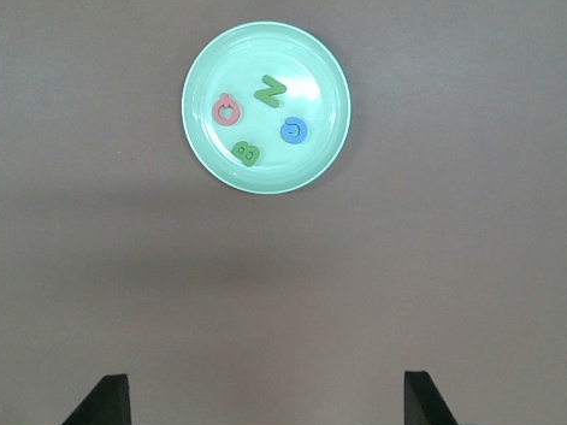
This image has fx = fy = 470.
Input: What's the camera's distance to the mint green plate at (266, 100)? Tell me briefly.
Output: Around 0.564 m.
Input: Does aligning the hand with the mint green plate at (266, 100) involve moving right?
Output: No.
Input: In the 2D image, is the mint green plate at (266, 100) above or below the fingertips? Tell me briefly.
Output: In the 2D image, the mint green plate at (266, 100) is above the fingertips.
